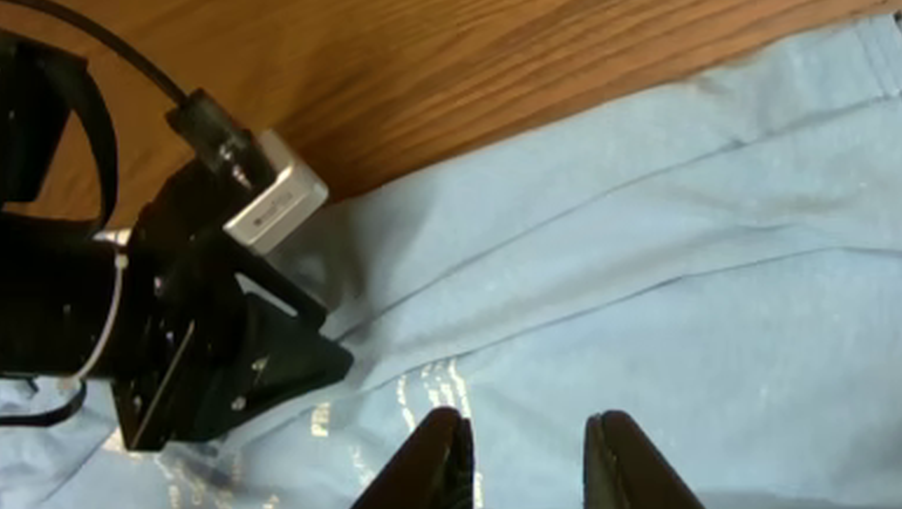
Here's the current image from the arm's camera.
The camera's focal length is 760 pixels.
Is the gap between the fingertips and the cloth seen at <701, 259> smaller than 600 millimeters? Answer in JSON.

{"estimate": true}

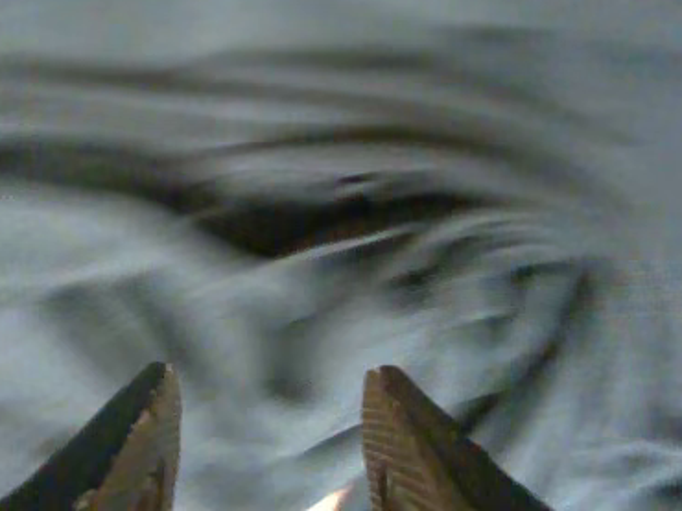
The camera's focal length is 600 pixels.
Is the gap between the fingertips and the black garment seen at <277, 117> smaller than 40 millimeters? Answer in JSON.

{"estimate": false}

